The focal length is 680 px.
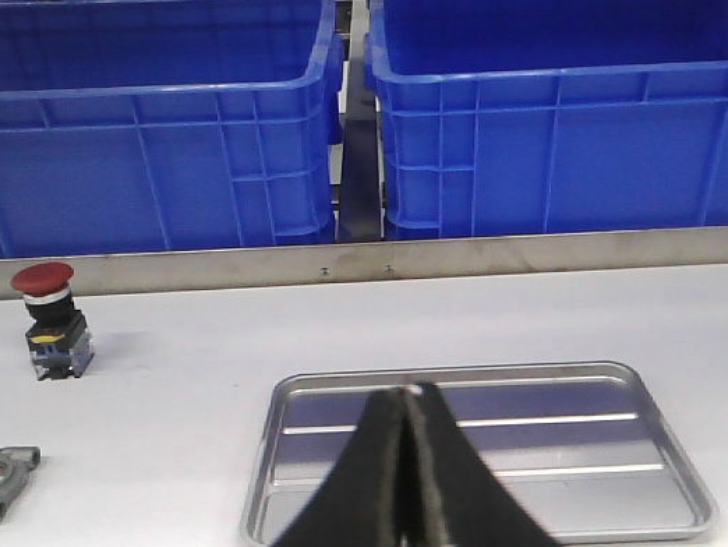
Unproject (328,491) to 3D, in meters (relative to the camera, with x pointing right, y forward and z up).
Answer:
(-0.004, 0.083, -0.026)

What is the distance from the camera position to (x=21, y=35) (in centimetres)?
80.5

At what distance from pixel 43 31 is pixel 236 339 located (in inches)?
19.85

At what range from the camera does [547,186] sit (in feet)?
1.880

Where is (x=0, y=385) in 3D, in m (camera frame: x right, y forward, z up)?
(-0.251, 0.494, -0.077)

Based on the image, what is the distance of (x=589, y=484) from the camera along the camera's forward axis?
1.206 feet

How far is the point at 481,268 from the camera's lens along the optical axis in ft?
1.987

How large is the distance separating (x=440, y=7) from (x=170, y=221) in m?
0.405

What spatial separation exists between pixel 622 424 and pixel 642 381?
0.038 m

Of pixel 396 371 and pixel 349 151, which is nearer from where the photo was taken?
pixel 396 371

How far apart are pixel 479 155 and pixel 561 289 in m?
0.131

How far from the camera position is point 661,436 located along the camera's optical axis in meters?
0.391

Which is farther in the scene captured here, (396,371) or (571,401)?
(396,371)

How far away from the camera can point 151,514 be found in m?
0.374

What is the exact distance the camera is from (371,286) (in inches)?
23.44

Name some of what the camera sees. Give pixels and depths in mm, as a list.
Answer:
- tray (564, 445): 395 mm

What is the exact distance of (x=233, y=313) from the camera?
0.567 m

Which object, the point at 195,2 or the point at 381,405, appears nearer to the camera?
the point at 381,405
